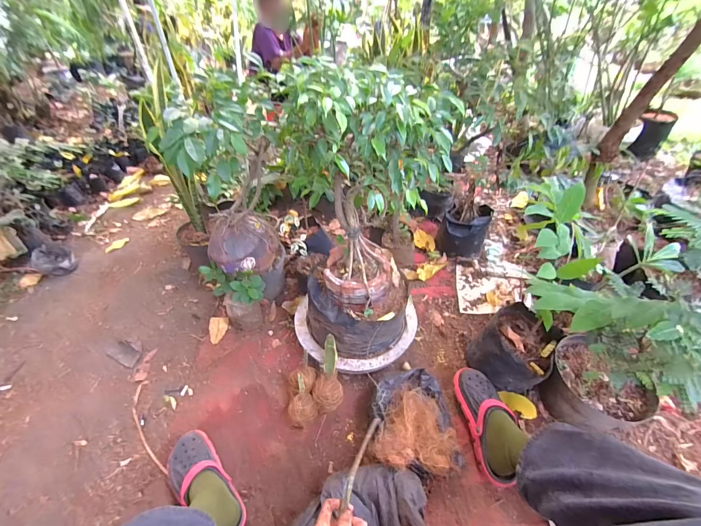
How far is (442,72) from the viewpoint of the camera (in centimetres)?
117.8

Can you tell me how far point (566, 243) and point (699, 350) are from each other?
0.989 feet

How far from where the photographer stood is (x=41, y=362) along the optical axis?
3.271 feet

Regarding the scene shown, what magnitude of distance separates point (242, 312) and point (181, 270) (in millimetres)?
444

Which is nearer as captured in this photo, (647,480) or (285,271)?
(647,480)

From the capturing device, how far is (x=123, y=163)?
1869 millimetres

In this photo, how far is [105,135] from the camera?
2109mm

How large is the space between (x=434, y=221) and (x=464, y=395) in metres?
0.839

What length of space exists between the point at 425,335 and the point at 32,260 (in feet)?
4.967

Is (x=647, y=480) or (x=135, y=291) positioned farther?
(x=135, y=291)

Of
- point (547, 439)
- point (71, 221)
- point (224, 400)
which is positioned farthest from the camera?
point (71, 221)

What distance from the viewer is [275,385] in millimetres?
919

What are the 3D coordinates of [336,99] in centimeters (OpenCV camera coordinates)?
(-2.2, -25.6, 50.0)

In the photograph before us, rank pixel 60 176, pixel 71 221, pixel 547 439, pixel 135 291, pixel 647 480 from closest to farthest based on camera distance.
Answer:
pixel 647 480 → pixel 547 439 → pixel 135 291 → pixel 71 221 → pixel 60 176

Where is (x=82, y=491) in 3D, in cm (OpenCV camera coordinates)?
(-64.1, 54.6, 76.3)

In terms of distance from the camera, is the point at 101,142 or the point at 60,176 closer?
the point at 60,176

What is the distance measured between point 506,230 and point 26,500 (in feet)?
5.631

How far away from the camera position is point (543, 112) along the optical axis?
1061mm

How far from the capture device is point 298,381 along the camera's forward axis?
32.97 inches

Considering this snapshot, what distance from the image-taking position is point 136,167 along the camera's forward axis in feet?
6.207

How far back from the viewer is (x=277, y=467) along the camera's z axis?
0.782 metres

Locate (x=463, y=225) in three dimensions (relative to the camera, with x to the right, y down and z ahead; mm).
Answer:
(423, -140, 1189)

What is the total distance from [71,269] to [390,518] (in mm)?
1436
